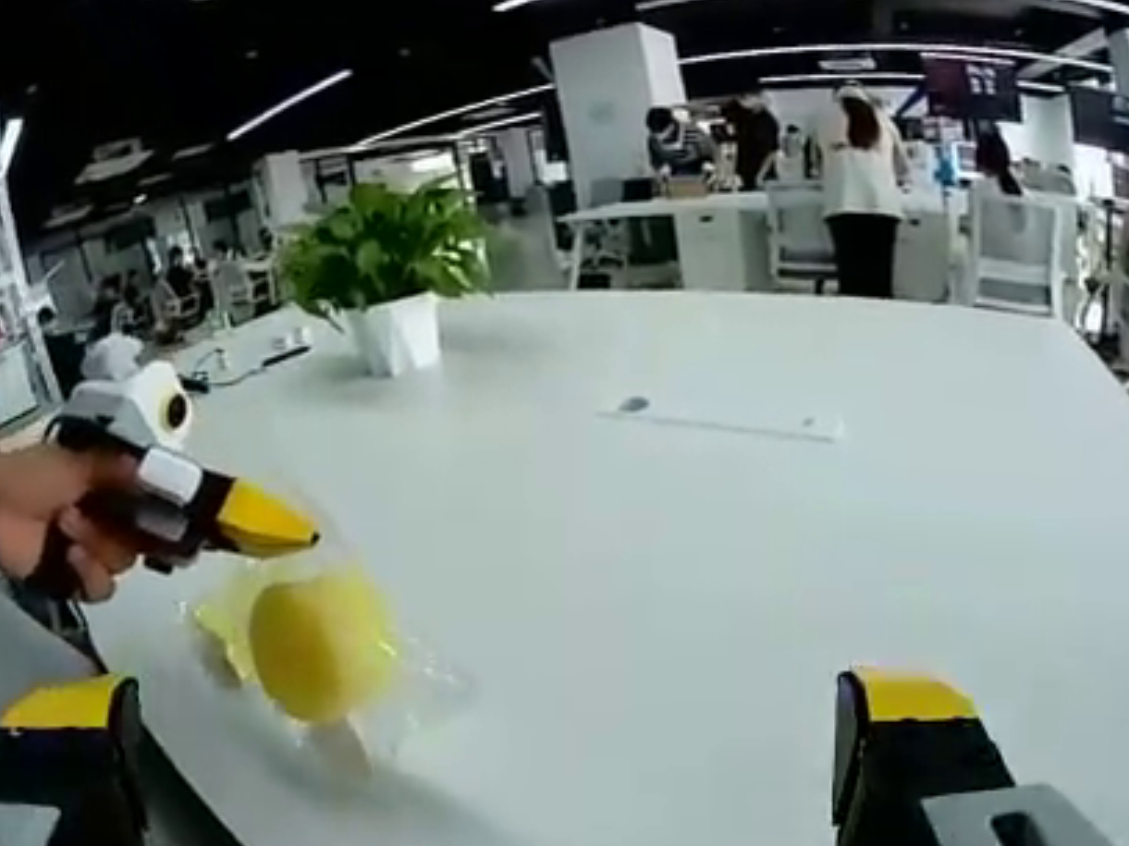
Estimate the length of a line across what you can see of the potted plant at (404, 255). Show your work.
Real size: about 29.9 cm
Opposite edges: (339, 327), (461, 194)
Size in the image = sqrt((461 - 339)^2 + (327 - 194)^2) = 180 px
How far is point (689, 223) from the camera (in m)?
2.968
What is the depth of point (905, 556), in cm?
34.5
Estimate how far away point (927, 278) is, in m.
2.215
